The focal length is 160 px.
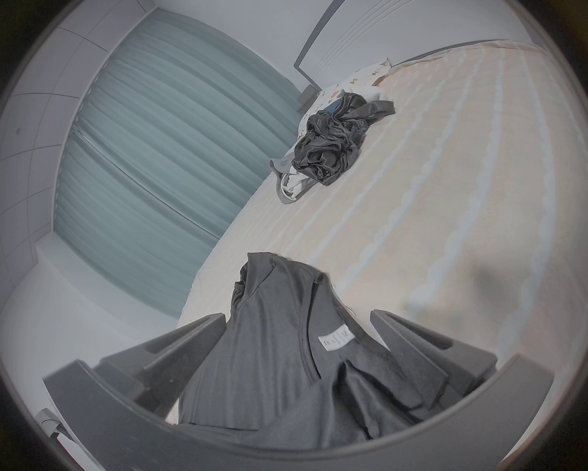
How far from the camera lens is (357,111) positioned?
0.32 m

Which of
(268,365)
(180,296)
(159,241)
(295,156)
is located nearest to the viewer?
(268,365)

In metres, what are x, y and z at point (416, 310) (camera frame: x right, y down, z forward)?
(0.102, 0.062, 0.104)

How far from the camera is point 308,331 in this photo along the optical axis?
0.570ft

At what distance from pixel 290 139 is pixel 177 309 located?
8.801 feet

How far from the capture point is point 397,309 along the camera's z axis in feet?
0.39

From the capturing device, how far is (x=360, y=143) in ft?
1.08

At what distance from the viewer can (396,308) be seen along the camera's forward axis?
0.12 m

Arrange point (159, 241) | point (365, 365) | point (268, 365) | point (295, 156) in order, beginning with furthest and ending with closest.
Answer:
point (159, 241) > point (295, 156) > point (268, 365) > point (365, 365)

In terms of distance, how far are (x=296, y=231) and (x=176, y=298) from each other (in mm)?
2379

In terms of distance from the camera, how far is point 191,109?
1.04 m

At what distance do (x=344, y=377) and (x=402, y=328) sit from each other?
91 millimetres

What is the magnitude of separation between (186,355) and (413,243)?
194mm

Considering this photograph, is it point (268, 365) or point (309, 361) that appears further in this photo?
point (268, 365)

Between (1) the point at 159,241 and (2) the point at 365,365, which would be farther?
(1) the point at 159,241

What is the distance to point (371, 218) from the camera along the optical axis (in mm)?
198

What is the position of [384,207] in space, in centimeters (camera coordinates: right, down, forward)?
(11.9, -3.7, 19.0)

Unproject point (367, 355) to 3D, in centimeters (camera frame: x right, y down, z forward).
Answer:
(6.4, 10.3, 10.9)

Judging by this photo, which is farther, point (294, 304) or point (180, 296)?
point (180, 296)

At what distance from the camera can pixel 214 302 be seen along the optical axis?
0.50 metres

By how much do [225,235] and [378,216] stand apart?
118.9cm

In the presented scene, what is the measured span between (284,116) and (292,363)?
1770 mm

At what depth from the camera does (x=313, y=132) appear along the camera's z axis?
39.1 cm
